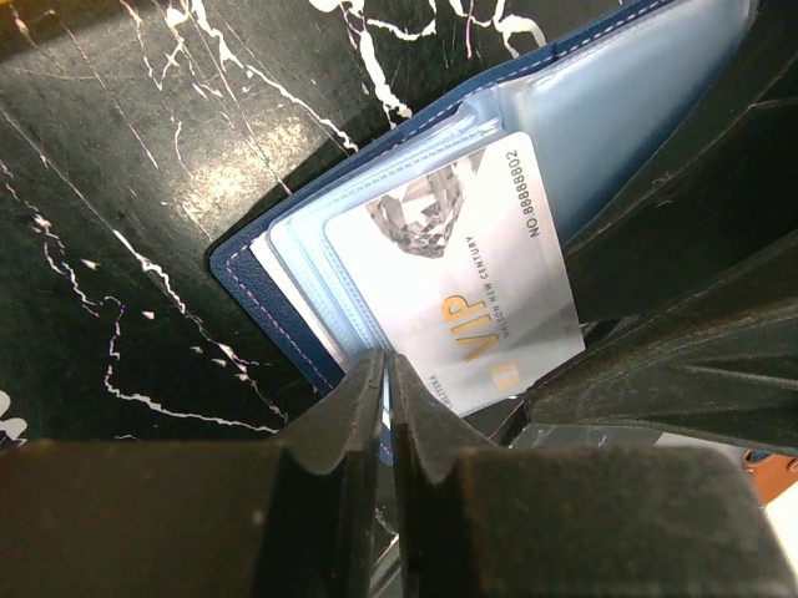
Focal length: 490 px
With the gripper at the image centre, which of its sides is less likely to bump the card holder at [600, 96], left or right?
left
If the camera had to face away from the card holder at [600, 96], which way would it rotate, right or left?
left
